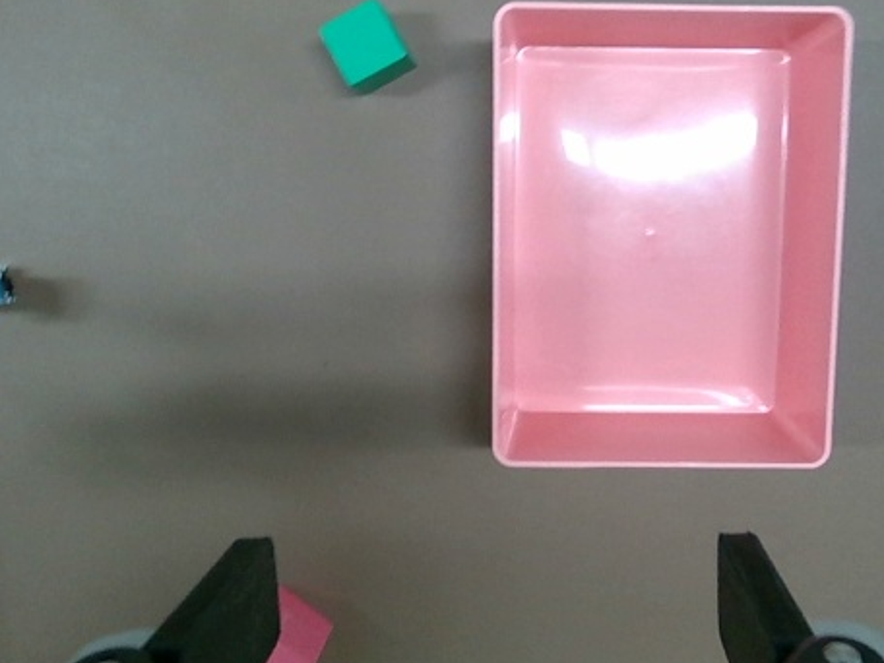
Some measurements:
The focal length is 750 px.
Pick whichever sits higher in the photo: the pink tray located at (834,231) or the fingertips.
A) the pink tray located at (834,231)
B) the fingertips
A)
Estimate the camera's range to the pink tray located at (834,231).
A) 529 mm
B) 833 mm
A)
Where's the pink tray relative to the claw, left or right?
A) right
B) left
A)
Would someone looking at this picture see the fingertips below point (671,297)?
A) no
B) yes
B)
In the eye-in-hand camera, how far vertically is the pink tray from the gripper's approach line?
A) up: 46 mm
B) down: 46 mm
A)
